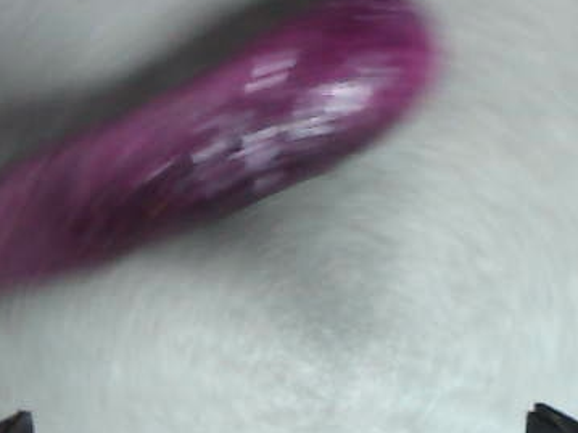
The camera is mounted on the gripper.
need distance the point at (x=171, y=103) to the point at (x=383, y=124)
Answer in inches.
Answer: ~2.1 in
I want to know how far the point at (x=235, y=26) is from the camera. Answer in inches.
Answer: About 8.2 in from the camera.
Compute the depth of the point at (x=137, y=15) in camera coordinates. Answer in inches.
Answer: 8.2 in, roughly.
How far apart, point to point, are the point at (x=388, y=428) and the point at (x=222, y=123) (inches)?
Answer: Somewhere around 4.1 in.
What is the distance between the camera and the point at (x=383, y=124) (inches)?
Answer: 7.3 in or so.
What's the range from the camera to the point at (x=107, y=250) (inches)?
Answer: I'd say 7.1 in.
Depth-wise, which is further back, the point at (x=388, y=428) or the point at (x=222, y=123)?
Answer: The more distant is the point at (x=388, y=428).
